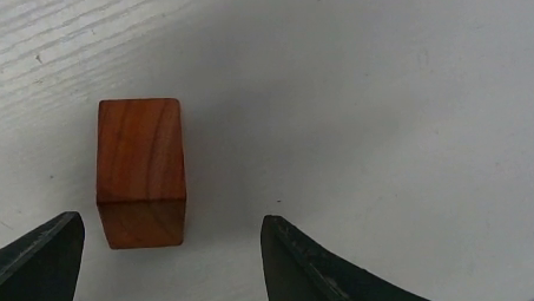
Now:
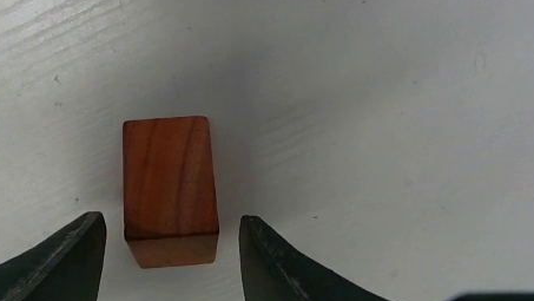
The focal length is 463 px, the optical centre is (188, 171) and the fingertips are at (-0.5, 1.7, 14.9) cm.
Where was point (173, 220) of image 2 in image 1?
[143, 186]
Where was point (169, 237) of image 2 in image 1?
[138, 203]
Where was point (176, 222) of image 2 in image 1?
[146, 189]
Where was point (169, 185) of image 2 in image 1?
[141, 155]
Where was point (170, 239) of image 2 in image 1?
[139, 204]
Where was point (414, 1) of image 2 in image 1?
[363, 1]
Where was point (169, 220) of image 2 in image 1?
[139, 186]
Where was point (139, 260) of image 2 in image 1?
[109, 233]
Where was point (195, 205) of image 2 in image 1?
[164, 175]
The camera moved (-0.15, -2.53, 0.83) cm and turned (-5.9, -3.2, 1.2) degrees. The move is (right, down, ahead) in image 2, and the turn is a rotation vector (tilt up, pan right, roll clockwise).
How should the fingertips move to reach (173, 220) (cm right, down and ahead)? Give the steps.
In image 1: (143, 186)
Lens distortion: small
With the camera's turn undone = (143, 186) rotated by (5.9, 3.2, -1.2) degrees = (169, 139)
Disparity in y = 139 - 220 = -81 px
Pixels from centre = 139 - 171 = -32 px
Depth = (focal length * move down - pixels from centre * move ahead) / disparity = (463 * (-2.53) - (-32) * 0.83) / (-81) = (-1171.39 - (-26.56)) / (-81) = -1144.83 / (-81) = 14.1 cm
Right of the camera = (x - centre x) * depth / focal length = (173 - 188) * 14.1 / 463 = -0.5 cm
Down from the camera = (y - centre y) * depth / focal length = (220 - 171) * 14.1 / 463 = 1.5 cm
From the fingertips = (right, down, depth) - fingertips = (-0.5, 1.5, 14.1) - (-0.5, 1.7, 14.9) = (0.0, -0.2, -0.8) cm
Would the fingertips close on that exact spot? yes
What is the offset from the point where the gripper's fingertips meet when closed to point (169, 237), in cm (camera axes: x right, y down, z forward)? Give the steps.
In image 1: (138, 203)
Lens distortion: small
With the camera's turn undone = (138, 203) rotated by (5.9, 3.2, -1.2) degrees = (164, 156)
Disparity in y = 156 - 237 = -81 px
Pixels from centre = 156 - 171 = -15 px
Depth = (focal length * move down - pixels from centre * move ahead) / disparity = (463 * (-2.53) - (-15) * 0.83) / (-81) = (-1171.39 - (-12.45)) / (-81) = -1158.94 / (-81) = 14.3 cm
Right of the camera = (x - centre x) * depth / focal length = (169 - 188) * 14.3 / 463 = -0.6 cm
Down from the camera = (y - centre y) * depth / focal length = (237 - 171) * 14.3 / 463 = 2.0 cm
From the fingertips = (right, down, depth) - fingertips = (-0.6, 2.0, 14.3) - (-0.5, 1.7, 14.9) = (-0.1, 0.3, -0.6) cm
Would the fingertips close on that exact spot? yes
